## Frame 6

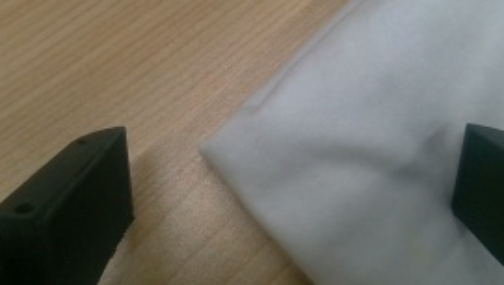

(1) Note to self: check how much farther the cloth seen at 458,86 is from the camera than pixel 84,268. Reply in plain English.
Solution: In this image, the cloth seen at 458,86 is behind pixel 84,268 by roughly 3.2 centimeters.
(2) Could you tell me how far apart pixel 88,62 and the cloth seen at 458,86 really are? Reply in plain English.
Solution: As the crow flies, pixel 88,62 to the cloth seen at 458,86 is 10.2 centimeters.
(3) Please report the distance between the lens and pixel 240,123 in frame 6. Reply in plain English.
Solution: Pixel 240,123 in frame 6 sits 11.2 centimeters from the camera.
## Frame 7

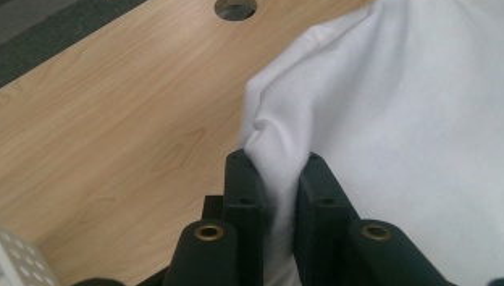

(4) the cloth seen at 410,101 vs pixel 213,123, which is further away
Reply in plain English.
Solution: Of the two, the cloth seen at 410,101 and pixel 213,123, the farther is pixel 213,123.
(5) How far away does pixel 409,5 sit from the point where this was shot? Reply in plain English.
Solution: Pixel 409,5 sits 14.1 centimeters from the camera.
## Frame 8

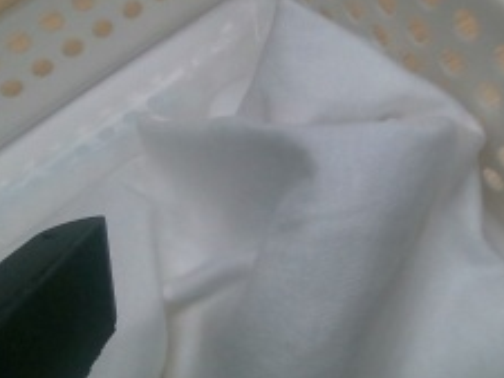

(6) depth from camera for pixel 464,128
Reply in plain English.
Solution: From the lens, pixel 464,128 is about 13.7 centimeters away.
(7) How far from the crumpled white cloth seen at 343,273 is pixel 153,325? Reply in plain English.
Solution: Taking depth into account, pixel 153,325 and the crumpled white cloth seen at 343,273 are 8.6 centimeters apart.
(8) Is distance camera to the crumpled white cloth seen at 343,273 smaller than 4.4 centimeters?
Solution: No
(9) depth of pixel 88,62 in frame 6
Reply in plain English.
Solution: The z-distance from the camera to pixel 88,62 in frame 6 is 11.6 centimeters.
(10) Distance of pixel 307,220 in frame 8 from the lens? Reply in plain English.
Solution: The camera is separated from pixel 307,220 in frame 8 by 10.6 centimeters.
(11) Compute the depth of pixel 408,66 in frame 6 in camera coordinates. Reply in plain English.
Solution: The estimated depth of pixel 408,66 in frame 6 from the camera is 10.9 centimeters.
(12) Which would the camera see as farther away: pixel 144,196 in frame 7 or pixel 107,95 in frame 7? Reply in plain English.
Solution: Ranking pixel 144,196 in frame 7 and pixel 107,95 in frame 7 by depth, the farther comes out as pixel 107,95 in frame 7.
